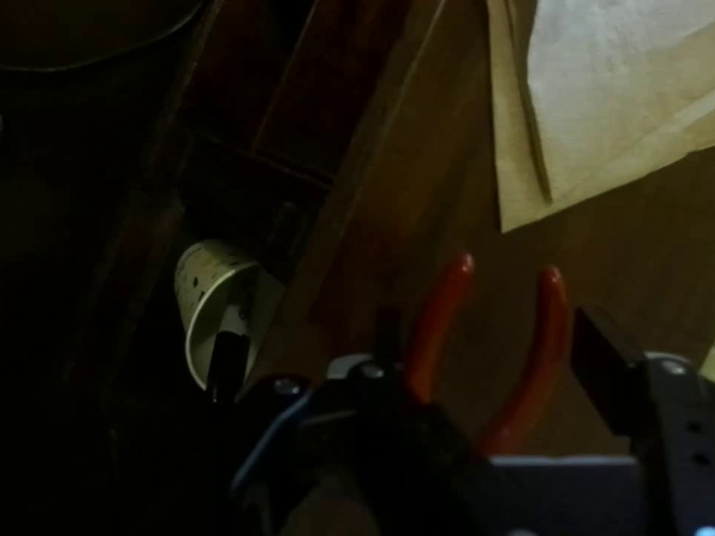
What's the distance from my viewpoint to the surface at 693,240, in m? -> 0.28 m.
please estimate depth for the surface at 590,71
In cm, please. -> 20 cm.
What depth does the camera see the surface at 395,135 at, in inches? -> 7 in.
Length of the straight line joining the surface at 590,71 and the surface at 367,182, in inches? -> 4 in.
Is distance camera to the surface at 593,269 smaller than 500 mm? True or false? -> True.
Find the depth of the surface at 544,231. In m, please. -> 0.22 m.
